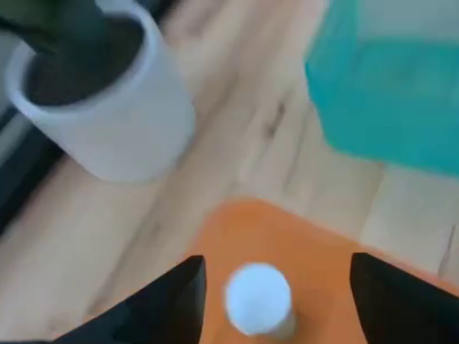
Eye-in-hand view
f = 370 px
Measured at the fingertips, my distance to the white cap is 3.6 centimetres.
